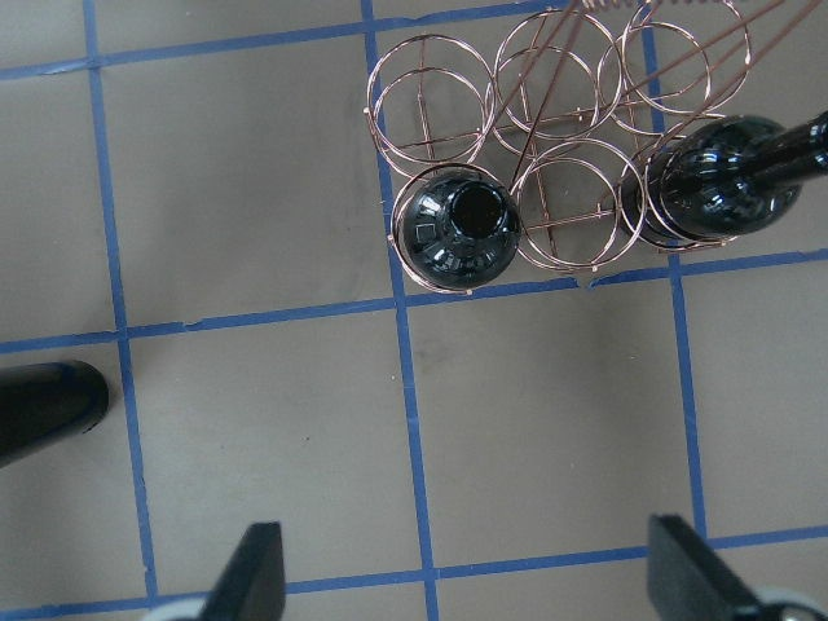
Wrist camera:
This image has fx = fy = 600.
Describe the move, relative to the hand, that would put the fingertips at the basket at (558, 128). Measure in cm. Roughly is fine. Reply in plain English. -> To bring the fingertips to the basket at (558, 128), the gripper must move 11 cm to the right, 18 cm up and 37 cm forward.
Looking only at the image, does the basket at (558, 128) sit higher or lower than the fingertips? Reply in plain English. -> The basket at (558, 128) is higher in the image.
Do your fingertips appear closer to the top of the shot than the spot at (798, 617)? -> Yes.
